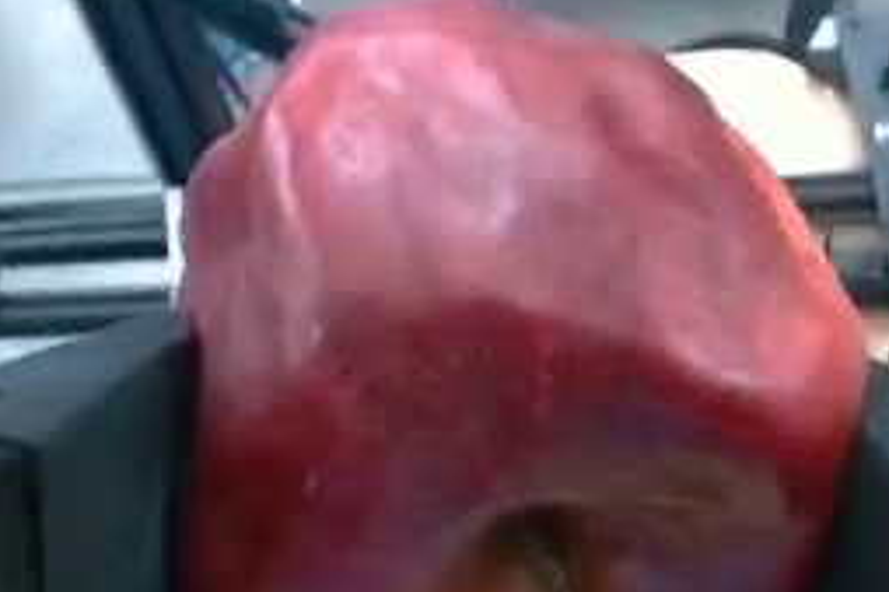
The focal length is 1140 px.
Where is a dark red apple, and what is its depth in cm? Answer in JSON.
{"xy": [512, 387], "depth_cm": 7.7}
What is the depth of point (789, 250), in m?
0.084
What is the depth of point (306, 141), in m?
0.086
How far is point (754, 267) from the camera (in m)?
0.081
